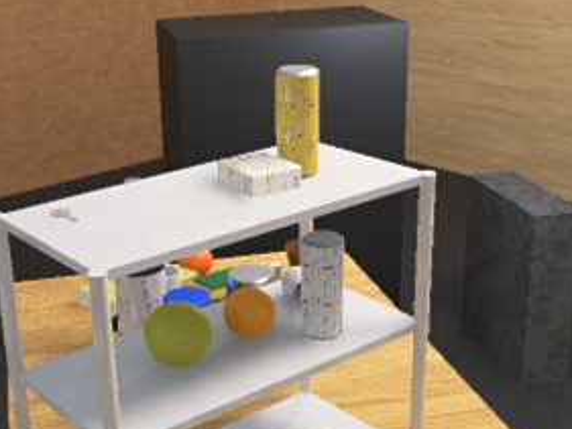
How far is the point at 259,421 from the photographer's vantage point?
143.5 centimetres

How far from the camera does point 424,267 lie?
49.43 inches

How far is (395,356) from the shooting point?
1654mm

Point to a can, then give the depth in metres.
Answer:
[298, 116], 1.178 metres

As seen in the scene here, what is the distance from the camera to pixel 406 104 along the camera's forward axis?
2951mm

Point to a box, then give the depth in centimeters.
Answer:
(259, 173), 114.1 centimeters

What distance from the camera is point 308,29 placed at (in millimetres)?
2795

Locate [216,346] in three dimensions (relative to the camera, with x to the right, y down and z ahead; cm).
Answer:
(-8.8, 16.9, 122.4)

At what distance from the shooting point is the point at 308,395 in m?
1.508

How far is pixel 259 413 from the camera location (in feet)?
4.780

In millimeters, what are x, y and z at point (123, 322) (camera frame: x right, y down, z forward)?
(-280, 186, 1637)

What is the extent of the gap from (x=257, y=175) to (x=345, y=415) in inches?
19.15

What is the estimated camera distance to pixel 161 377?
1150 mm
